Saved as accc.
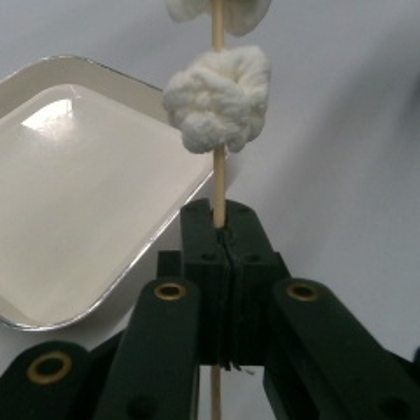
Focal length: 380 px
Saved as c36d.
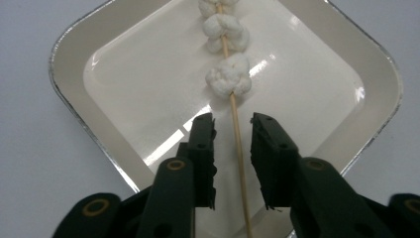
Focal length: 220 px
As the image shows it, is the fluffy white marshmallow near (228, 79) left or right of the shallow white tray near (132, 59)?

right

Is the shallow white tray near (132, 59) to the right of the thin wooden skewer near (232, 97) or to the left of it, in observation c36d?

left

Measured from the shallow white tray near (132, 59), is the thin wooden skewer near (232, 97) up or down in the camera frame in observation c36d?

down

